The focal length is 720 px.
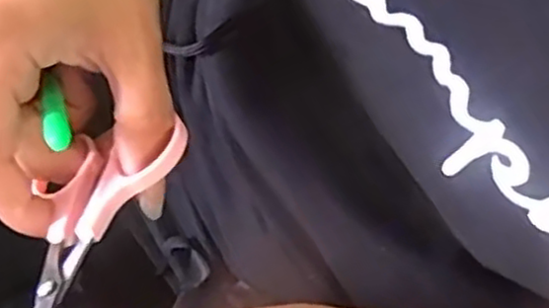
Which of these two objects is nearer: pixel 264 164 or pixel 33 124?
pixel 33 124

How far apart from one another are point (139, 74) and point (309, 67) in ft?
0.283

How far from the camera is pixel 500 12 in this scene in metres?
0.219

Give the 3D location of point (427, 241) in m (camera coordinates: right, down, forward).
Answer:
(0.062, 0.036, 0.304)

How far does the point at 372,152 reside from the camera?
304 millimetres

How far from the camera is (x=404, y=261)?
313mm

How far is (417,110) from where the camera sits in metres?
0.258

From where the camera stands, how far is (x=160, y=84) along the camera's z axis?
0.825 feet

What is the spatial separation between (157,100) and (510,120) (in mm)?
114

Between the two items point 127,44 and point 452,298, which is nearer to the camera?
point 127,44

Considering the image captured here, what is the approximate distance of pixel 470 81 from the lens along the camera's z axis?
0.234 meters

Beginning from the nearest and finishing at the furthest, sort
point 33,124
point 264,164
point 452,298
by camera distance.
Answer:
point 33,124, point 452,298, point 264,164

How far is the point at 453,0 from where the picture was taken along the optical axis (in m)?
0.229

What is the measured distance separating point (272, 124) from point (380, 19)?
0.092 meters

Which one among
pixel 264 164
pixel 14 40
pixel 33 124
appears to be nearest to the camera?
pixel 14 40

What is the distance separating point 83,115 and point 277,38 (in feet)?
0.291

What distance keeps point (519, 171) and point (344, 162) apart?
9.7 cm

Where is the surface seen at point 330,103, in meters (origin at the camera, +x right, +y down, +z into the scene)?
(0.023, -0.021, 0.307)

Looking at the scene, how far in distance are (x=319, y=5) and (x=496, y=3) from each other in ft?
0.253

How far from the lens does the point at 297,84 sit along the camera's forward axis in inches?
12.30

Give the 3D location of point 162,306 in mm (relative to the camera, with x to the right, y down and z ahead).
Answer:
(-62, 83, 390)

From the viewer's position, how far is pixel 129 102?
0.798 ft
